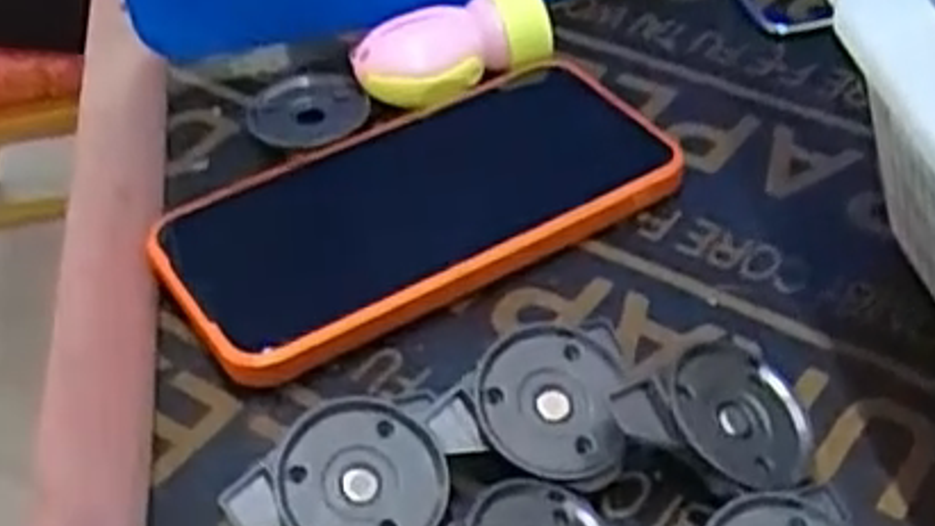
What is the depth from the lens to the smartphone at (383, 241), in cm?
42.4
